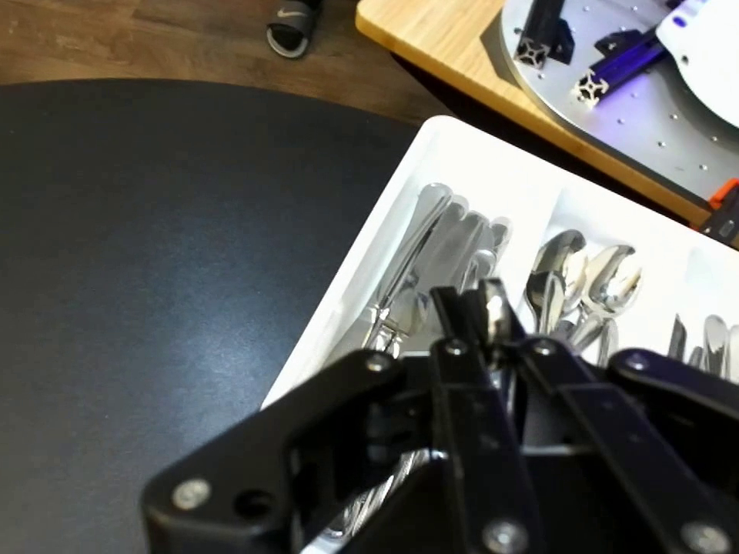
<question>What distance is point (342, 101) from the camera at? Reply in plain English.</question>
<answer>Along the camera's viewing axis, point (342, 101) is 55.8 inches out.</answer>
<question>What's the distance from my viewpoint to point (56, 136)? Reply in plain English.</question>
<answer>Point (56, 136) has a depth from the camera of 14.9 inches.</answer>
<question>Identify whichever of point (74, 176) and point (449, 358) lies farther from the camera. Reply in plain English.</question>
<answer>Ranking point (74, 176) and point (449, 358) by depth, the farther comes out as point (74, 176).</answer>
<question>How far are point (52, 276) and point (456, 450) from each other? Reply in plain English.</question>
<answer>Between point (52, 276) and point (456, 450), the distance is 12.6 inches.</answer>
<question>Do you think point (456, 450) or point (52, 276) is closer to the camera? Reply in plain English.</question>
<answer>In the depth comparison of point (456, 450) and point (52, 276), the closer one is point (456, 450).</answer>
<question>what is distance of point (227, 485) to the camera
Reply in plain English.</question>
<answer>Point (227, 485) has a depth from the camera of 3.4 inches.</answer>
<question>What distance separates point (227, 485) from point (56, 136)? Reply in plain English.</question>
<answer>The 3D distance between point (227, 485) and point (56, 136) comes to 14.5 inches.</answer>
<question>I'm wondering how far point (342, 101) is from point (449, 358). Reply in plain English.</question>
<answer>Measured in 3D, the distance from point (449, 358) to point (342, 101) is 54.1 inches.</answer>
